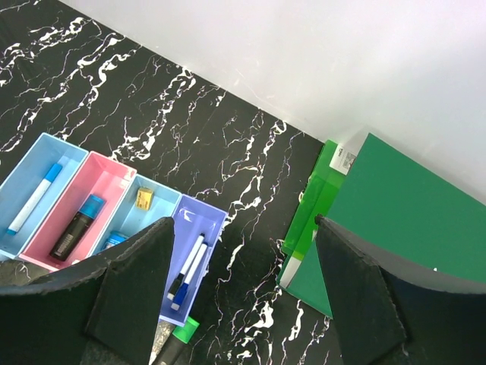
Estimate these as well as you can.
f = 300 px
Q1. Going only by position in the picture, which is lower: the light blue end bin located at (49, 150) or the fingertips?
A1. the fingertips

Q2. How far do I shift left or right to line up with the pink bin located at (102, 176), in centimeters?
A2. 23.7 to the left

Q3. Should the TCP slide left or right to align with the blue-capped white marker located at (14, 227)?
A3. left

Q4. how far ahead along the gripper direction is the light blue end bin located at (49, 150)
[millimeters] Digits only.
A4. 255

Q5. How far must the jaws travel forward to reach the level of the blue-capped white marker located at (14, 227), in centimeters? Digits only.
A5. 15.2

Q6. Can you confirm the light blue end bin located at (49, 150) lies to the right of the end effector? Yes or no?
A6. no

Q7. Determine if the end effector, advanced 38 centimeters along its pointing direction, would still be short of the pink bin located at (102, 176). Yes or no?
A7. no

